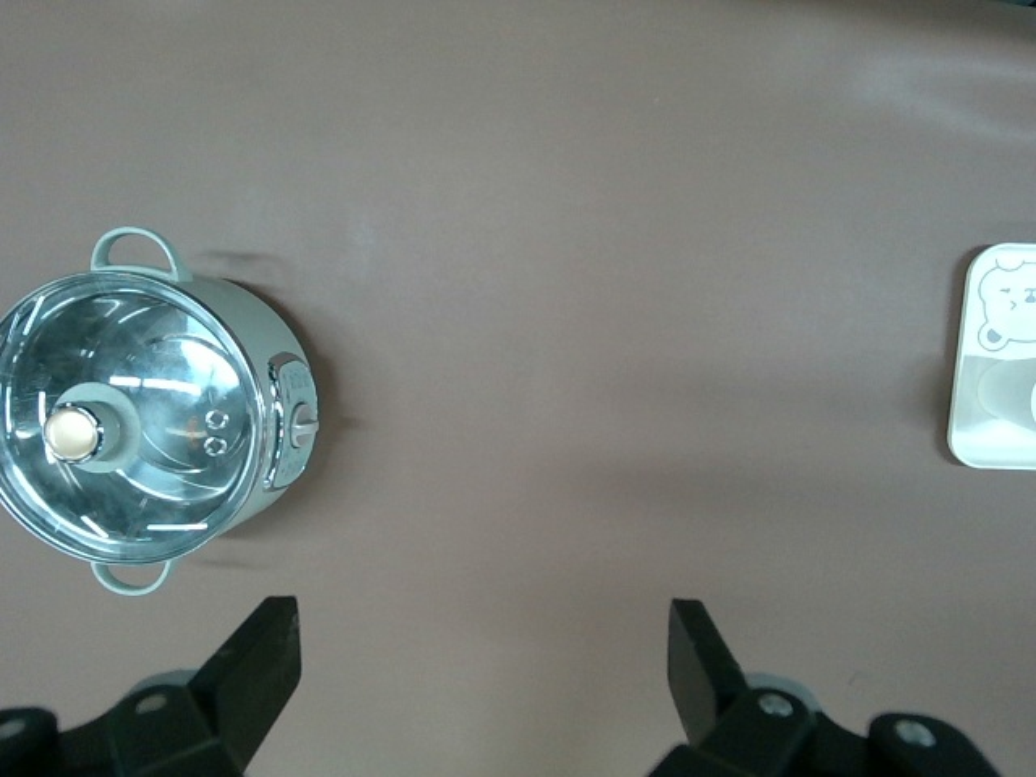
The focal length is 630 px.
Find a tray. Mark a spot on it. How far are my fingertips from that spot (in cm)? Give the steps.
Where the fingertips would meet: pixel (483, 632), depth ≈ 16.4 cm
Tray: pixel (991, 365), depth ≈ 61.7 cm
Ahead = object depth - fingertip depth = 61.7 - 16.4 = 45.3 cm
Right of the fingertips ≈ 47.5 cm
Down from the fingertips ≈ -9.2 cm
Distance = √(ahead² + right² + down²) = √(45.3² + 47.5² + (-9.2)²) = 66.3 cm
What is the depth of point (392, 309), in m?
0.62
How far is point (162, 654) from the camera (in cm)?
67.2
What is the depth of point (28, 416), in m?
0.51
